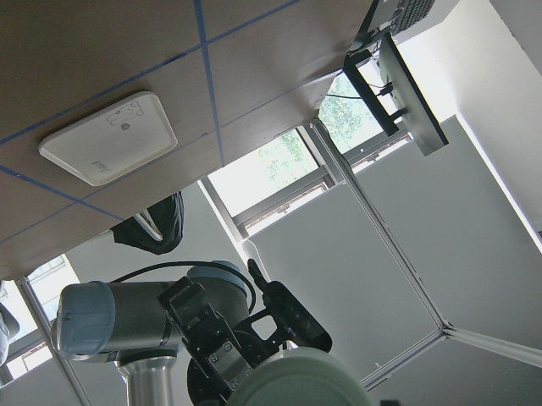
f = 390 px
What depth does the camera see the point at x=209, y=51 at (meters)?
0.686 m.

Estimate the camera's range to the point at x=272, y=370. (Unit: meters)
0.176 m.

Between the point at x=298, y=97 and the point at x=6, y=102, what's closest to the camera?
The point at x=6, y=102.

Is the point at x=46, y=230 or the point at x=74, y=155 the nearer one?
The point at x=74, y=155.

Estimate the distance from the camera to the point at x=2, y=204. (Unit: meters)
0.791 m.

